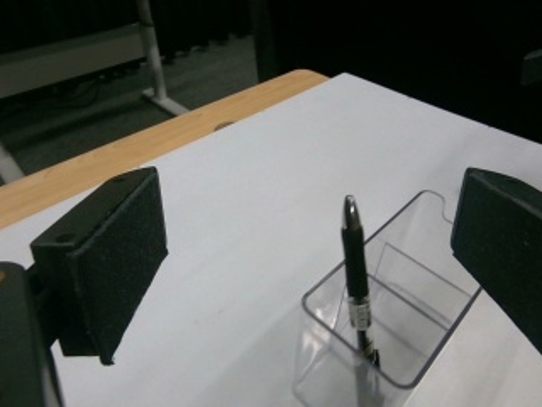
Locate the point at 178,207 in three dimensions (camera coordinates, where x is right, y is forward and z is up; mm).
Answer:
(-94, 378, -4)

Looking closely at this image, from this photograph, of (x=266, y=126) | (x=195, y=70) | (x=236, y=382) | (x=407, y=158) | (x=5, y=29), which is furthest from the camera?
(x=195, y=70)

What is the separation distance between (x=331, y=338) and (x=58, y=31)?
224.6cm

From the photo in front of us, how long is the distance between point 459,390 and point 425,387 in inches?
0.89

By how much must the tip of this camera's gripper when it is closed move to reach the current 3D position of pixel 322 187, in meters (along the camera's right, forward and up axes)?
(0.044, 0.293, 0.020)

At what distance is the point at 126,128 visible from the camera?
5.845 ft

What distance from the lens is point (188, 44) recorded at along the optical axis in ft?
8.095

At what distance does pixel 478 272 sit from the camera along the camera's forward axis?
0.311 ft

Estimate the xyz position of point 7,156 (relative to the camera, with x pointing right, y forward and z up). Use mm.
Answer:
(-1100, 1562, 195)

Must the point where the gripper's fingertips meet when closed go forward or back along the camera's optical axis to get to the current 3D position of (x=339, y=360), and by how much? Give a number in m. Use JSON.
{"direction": "forward", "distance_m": 0.060}

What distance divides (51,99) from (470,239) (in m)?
2.363

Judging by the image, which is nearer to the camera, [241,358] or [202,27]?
[241,358]

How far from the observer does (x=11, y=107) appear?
1915 millimetres

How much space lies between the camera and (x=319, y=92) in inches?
22.84

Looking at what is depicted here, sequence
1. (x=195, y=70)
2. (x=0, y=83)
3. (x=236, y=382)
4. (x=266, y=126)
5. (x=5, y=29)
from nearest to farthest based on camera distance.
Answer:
(x=236, y=382), (x=266, y=126), (x=0, y=83), (x=5, y=29), (x=195, y=70)

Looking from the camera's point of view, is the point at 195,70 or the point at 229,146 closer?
the point at 229,146

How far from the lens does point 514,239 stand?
8.1cm

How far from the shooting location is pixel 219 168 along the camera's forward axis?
0.429 meters

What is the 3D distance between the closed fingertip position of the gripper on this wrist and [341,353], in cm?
8.9

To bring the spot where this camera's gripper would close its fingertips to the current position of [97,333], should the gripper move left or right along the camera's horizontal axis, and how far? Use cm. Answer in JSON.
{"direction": "left", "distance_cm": 4.6}

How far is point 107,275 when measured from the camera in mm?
73

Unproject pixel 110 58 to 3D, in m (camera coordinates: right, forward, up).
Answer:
(-0.737, 1.712, 0.669)

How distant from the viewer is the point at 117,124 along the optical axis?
1.811 meters

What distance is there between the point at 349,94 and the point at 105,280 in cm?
55.9

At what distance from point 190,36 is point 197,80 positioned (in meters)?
0.476

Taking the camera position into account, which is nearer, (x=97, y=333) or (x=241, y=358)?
(x=97, y=333)

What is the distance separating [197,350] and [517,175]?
398mm
